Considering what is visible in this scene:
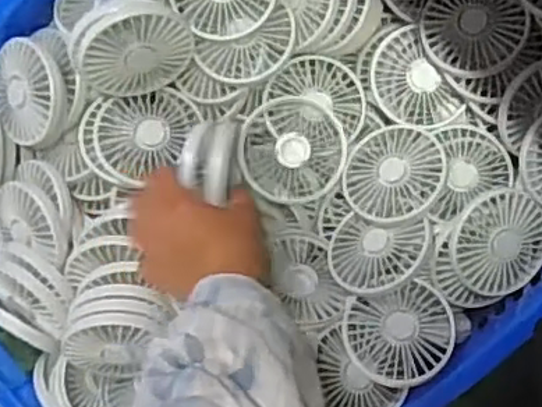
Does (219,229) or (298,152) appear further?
(298,152)

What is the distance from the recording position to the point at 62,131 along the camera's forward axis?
2.197 feet

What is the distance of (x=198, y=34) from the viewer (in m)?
0.632

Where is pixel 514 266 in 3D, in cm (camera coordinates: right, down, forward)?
(19.5, 5.1, 60.5)

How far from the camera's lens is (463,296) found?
0.624m

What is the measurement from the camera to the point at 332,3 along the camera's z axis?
63.1cm

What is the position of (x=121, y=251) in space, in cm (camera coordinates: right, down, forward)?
(-12.0, 3.9, 66.7)

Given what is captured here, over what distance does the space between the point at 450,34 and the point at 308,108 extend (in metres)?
0.134

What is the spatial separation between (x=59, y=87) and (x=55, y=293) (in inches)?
6.61

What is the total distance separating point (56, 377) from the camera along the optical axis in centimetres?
69.9

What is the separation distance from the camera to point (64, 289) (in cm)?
67.3

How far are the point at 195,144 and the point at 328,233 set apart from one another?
0.132m

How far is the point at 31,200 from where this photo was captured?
0.677 metres

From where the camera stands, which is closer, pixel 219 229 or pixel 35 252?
pixel 219 229

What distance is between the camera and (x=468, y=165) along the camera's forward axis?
625mm

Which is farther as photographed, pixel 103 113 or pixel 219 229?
pixel 103 113

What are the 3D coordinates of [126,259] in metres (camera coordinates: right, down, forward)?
(-0.116, 0.046, 0.667)

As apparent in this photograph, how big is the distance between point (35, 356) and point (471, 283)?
1.308 feet

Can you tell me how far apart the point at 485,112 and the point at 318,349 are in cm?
23.3

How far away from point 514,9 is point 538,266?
0.682 feet

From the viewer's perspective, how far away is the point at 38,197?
663 mm
